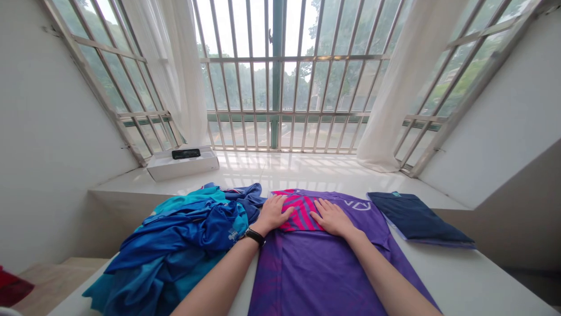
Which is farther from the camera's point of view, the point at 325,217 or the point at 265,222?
the point at 325,217

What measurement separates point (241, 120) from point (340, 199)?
38.60 inches

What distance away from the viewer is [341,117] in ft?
3.515

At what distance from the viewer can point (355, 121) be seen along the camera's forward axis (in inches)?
42.19

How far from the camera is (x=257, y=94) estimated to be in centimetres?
107.3

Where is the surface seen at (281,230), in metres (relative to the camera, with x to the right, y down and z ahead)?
(0.002, 0.279, 0.409)

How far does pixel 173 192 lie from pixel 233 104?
891 millimetres

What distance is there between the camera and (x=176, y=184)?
83.9cm

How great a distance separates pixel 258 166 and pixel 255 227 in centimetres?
100.6

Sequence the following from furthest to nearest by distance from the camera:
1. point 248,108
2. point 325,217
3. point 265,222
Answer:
point 248,108
point 325,217
point 265,222

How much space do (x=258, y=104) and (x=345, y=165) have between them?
0.917 metres

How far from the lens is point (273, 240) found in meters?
0.380

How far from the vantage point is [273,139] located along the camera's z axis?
1197mm

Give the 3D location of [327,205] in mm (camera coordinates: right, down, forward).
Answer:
(167, 221, 507)

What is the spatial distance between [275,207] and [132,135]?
3.606ft

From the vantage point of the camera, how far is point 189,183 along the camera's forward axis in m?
0.870

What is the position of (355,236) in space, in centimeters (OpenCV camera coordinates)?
(18.7, 25.7, 35.9)

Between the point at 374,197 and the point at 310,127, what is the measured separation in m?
0.779

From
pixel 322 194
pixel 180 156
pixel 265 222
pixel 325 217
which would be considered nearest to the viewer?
pixel 265 222

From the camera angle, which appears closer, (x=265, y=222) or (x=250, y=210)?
(x=265, y=222)

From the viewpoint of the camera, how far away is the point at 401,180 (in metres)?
0.904

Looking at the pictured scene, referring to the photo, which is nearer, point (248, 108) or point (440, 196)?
point (440, 196)

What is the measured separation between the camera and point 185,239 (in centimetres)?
28.8
